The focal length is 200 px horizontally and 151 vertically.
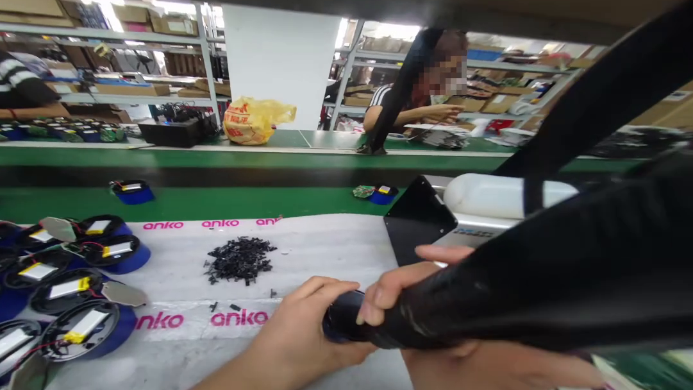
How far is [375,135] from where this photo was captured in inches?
29.49

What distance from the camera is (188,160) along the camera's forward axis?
553 millimetres

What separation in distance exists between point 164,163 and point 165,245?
47.9 cm

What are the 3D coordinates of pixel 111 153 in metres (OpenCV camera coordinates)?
(-0.719, -0.178, 0.446)

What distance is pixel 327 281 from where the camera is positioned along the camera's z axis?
0.231m

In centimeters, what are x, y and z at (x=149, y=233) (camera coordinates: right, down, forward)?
(-31.8, 8.5, 24.8)

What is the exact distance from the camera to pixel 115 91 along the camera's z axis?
1.125 m

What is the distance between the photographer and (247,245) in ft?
0.912

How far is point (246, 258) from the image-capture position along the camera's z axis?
260 mm

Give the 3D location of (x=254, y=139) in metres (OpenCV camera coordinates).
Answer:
(-0.312, -0.260, 0.642)

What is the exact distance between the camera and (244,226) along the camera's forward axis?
320 mm

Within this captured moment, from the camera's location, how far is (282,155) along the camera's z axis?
699mm

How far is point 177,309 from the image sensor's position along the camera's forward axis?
0.611 feet
